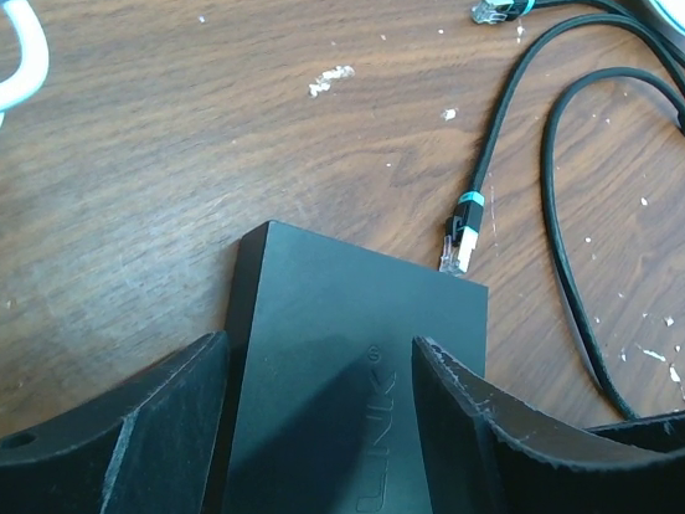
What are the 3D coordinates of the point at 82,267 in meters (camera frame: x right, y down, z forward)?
(-0.078, 0.003, 0.145)

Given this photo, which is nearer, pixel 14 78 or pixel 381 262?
pixel 14 78

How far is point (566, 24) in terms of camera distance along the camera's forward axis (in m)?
0.315

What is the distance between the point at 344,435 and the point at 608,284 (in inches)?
8.57

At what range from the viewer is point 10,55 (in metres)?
0.146

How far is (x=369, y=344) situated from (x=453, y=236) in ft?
0.264

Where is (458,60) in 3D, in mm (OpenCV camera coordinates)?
(61, -104, 256)

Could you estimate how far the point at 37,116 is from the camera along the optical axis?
0.481 ft

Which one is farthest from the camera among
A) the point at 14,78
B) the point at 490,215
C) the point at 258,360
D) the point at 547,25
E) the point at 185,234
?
the point at 547,25

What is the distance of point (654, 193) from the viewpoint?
1.129 ft

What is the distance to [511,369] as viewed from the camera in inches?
9.19

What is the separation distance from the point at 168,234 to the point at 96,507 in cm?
10.6

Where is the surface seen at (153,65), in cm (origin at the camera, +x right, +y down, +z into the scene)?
(-6.6, -6.7, 16.9)

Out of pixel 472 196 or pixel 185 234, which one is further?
pixel 472 196

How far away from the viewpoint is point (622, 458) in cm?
6.0

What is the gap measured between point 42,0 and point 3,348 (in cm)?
10.9

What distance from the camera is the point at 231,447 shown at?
132mm

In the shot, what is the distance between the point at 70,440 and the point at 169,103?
0.421 ft

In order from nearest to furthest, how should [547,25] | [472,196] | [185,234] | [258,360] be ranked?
1. [258,360]
2. [185,234]
3. [472,196]
4. [547,25]

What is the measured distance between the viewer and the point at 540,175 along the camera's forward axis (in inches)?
10.80

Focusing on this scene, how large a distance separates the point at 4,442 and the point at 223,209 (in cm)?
11.2

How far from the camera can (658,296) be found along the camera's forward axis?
12.60 inches

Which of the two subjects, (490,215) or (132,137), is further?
(490,215)
